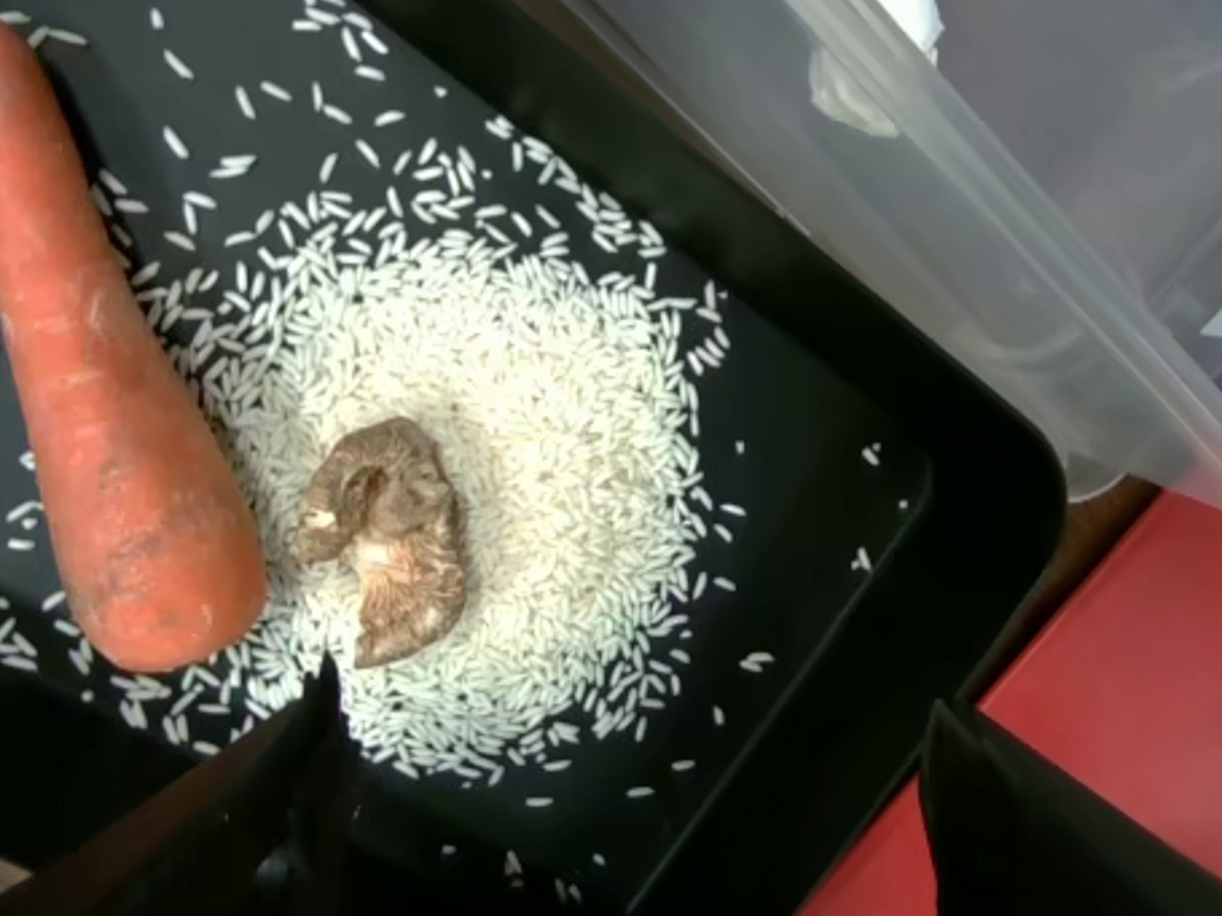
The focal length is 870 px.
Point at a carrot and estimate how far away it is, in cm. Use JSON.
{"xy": [157, 541], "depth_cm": 16.0}
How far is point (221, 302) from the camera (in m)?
0.188
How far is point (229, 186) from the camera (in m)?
0.185
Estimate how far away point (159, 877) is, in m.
0.060
